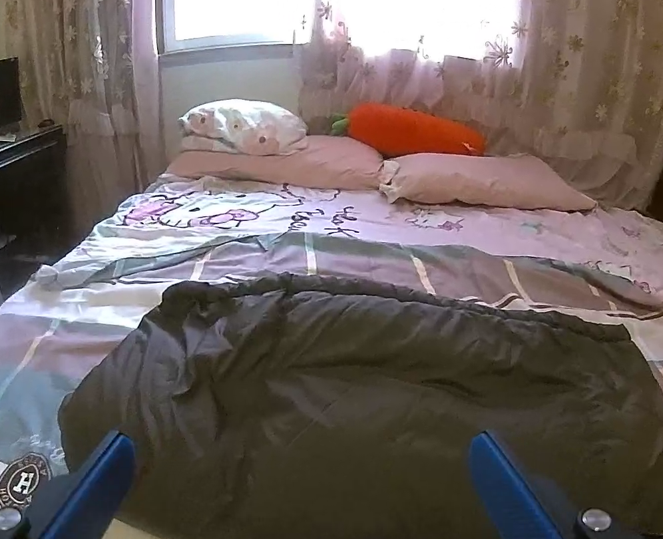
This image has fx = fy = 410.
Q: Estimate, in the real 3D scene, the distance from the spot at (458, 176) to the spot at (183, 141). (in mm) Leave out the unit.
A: 845
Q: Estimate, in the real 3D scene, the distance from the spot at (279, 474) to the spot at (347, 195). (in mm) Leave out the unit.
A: 941
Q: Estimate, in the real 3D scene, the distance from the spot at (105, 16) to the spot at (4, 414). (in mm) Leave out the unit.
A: 1466
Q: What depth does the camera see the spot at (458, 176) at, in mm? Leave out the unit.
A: 1102
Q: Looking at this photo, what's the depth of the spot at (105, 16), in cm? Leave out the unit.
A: 116.5
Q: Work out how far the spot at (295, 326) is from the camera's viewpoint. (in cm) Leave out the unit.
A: 32.1
